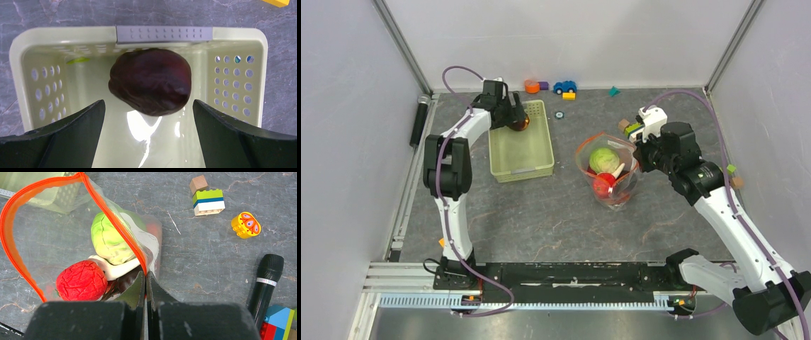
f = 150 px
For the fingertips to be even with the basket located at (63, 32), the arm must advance 0.007 m.
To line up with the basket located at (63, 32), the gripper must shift left.
